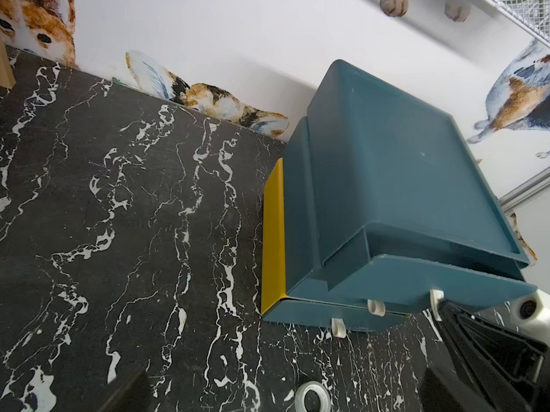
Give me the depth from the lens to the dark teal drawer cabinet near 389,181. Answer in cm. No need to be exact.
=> About 24 cm.
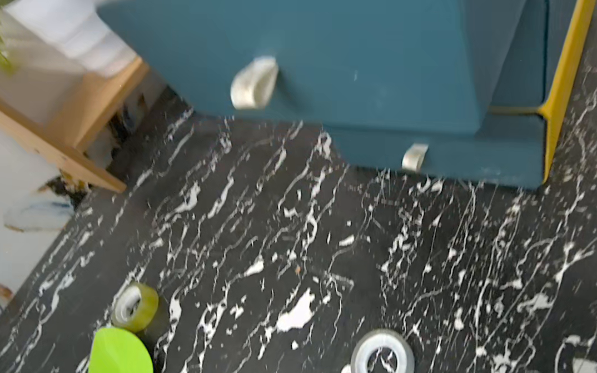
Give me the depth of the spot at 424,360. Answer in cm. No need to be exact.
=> About 24 cm.
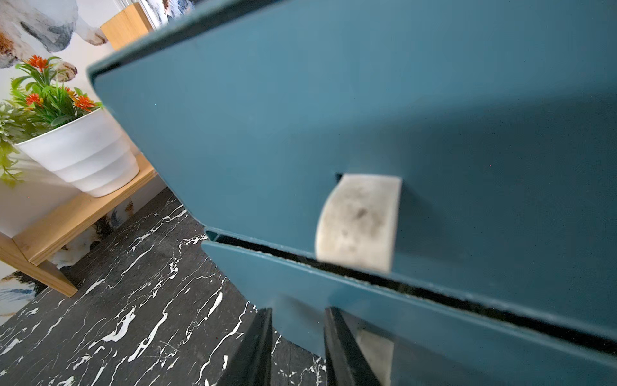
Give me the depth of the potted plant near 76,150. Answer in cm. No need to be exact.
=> About 34 cm.
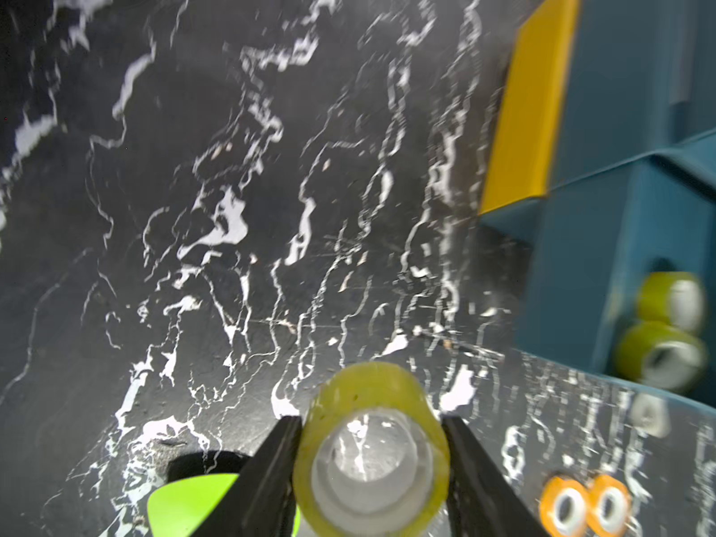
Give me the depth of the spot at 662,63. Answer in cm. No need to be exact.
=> About 15 cm.
